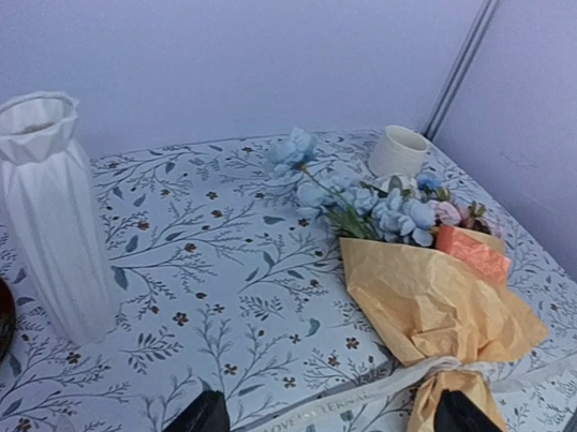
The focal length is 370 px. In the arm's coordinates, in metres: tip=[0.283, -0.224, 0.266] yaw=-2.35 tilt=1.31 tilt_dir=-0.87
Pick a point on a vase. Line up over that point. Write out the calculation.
Vase: pixel (44, 181)
Spot straight below the gripper: below the image
Offset right in the image ≈ -0.176 m
Offset up in the image ≈ 0.120 m
Image right, in the arm's axes = (cos(yaw), sin(yaw)) = (cos(-2.35), sin(-2.35)) = (-0.703, -0.711)
Image up, in the arm's axes = (-sin(yaw), cos(yaw)) = (0.711, -0.703)
Move = offset right * image right + offset up * image up = -0.176 * (-0.703, -0.711) + 0.120 * (0.711, -0.703) = (0.209, 0.041) m
Goal = tip + move = (0.283, -0.224) + (0.209, 0.041) = (0.492, -0.183) m
Length of the move = sqrt(0.209^2 + 0.041^2) = 0.213 m
Already lined up (within 0.02 m)? 0.213 >= 0.02, so no
